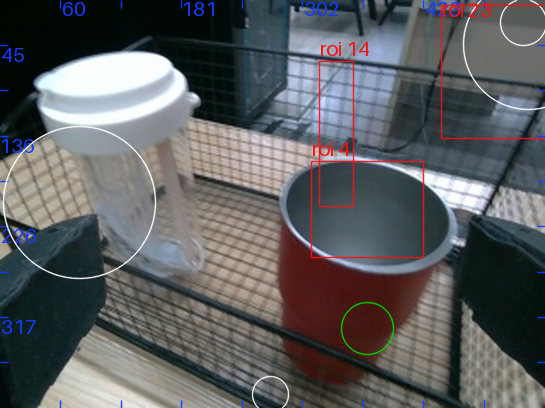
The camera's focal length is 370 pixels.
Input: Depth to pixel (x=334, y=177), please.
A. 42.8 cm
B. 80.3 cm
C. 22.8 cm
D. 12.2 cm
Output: C
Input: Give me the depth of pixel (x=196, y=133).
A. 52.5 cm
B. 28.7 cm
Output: A
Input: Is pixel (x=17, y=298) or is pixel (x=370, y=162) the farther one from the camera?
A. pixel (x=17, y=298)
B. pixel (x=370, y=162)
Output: B
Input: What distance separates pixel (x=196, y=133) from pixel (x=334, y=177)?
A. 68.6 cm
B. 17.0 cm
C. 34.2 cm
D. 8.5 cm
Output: C
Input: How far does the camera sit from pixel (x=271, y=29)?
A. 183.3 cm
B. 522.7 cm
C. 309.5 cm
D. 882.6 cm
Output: A
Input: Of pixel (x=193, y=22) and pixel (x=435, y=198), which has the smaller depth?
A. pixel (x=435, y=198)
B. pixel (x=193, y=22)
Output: A
